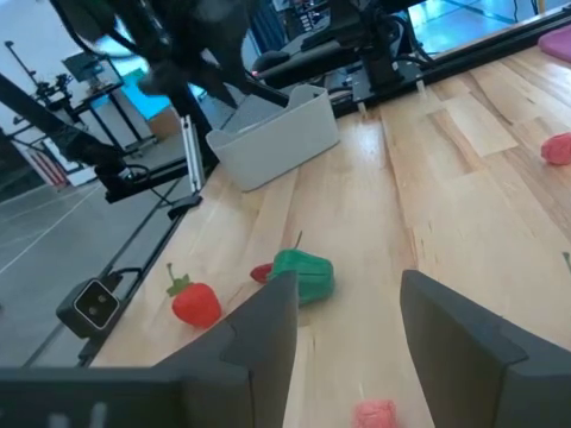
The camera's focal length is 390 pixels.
Measured from the gripper's fingertips, the farther of the red fruit at (258, 274) and the thin green stem at (565, 253) is the red fruit.
In this photo, the way the strawberry at (195, 301) must go, left or right, to reach the thin green stem at (565, 253) is right.
Gripper direction (vertical, image) to get closer to the strawberry at (195, 301): down.
